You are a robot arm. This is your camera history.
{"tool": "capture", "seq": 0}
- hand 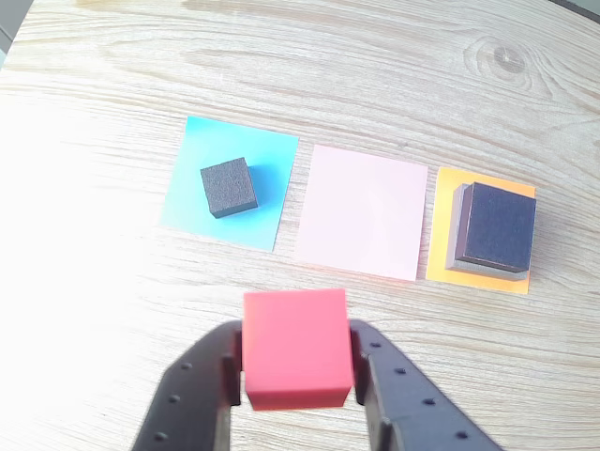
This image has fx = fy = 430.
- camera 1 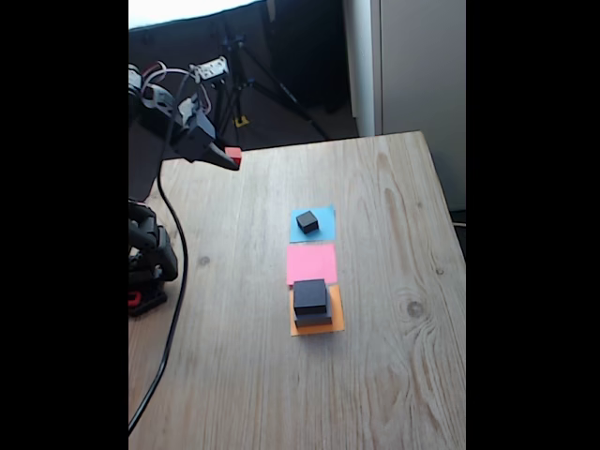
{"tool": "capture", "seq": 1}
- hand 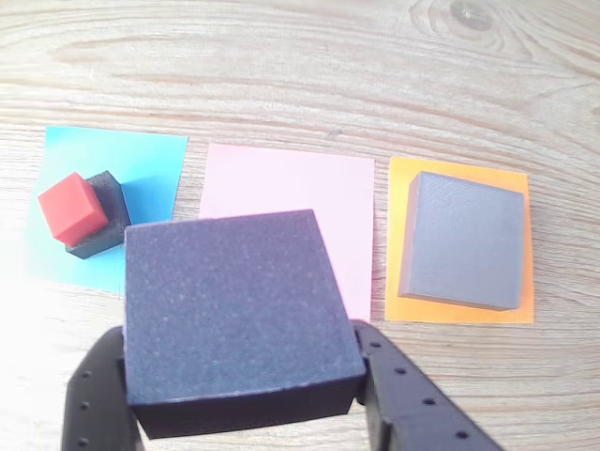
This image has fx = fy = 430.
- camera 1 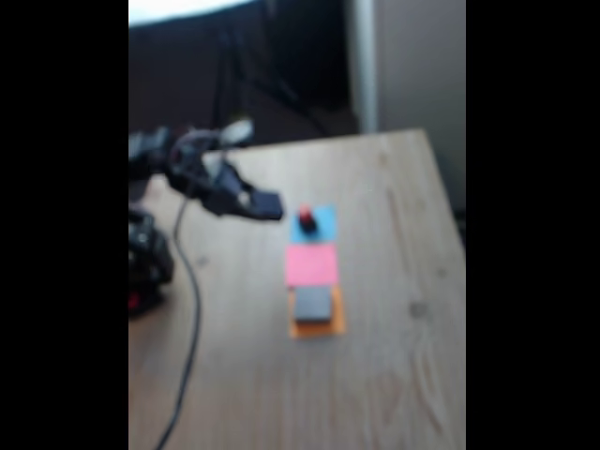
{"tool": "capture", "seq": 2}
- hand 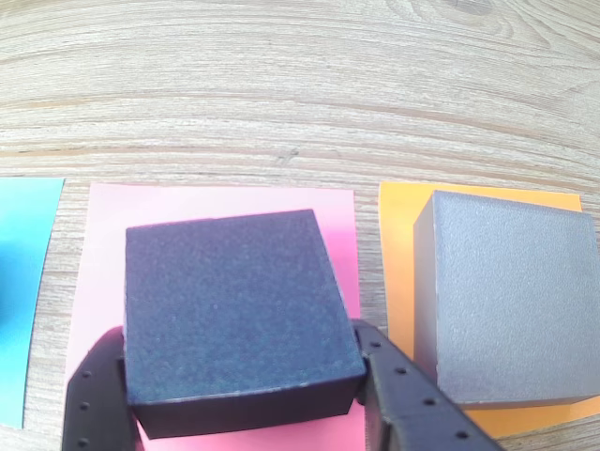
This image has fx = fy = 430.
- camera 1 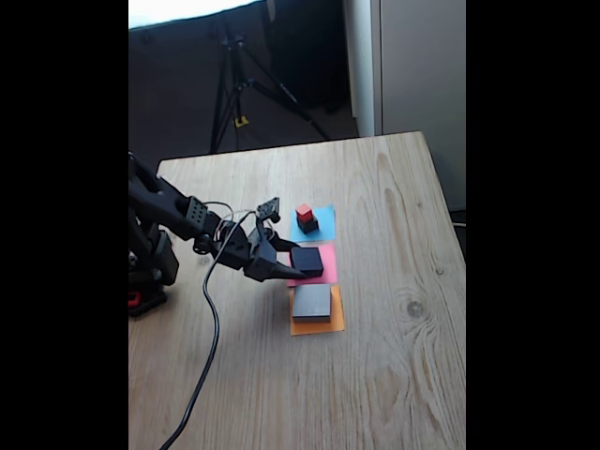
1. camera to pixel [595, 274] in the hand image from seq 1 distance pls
0.272 m
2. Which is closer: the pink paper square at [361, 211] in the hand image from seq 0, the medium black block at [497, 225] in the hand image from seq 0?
The medium black block
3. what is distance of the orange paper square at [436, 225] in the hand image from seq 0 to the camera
0.358 m
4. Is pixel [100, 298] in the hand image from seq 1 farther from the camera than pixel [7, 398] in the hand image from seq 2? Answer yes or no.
Yes
